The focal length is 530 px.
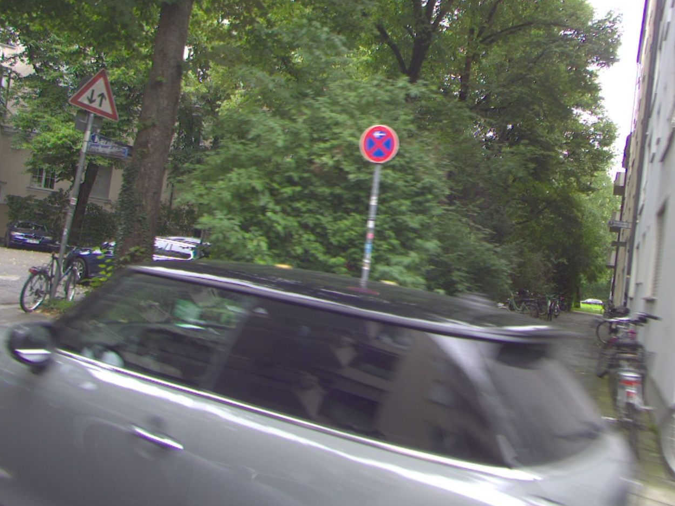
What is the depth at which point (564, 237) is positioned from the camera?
4387cm

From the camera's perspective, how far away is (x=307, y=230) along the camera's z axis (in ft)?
21.4

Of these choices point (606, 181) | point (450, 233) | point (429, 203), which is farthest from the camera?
point (606, 181)

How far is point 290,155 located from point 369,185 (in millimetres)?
1079

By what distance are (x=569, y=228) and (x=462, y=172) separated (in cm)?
2941

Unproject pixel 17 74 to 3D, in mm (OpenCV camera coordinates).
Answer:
(-16440, -8861, 29013)

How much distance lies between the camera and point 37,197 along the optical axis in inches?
1381

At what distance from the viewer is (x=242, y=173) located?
6.41 m

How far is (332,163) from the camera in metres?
6.29

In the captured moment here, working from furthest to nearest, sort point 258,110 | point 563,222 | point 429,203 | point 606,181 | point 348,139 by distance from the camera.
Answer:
point 606,181 → point 563,222 → point 429,203 → point 258,110 → point 348,139

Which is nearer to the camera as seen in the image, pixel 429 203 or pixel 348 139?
pixel 348 139

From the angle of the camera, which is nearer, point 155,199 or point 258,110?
point 258,110

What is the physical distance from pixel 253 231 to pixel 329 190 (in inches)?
44.6

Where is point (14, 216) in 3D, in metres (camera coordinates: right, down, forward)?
(-16.61, -1.80, 29.03)

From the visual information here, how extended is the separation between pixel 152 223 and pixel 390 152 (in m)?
5.07

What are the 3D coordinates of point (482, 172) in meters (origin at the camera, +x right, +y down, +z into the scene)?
(3.58, -1.90, 12.95)

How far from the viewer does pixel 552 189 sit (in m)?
41.8

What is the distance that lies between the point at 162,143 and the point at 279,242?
4.08 metres

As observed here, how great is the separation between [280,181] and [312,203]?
28.8 inches

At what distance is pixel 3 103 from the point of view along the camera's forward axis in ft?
102

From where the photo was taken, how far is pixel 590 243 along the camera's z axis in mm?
42041

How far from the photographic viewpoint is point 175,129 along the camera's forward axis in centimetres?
977
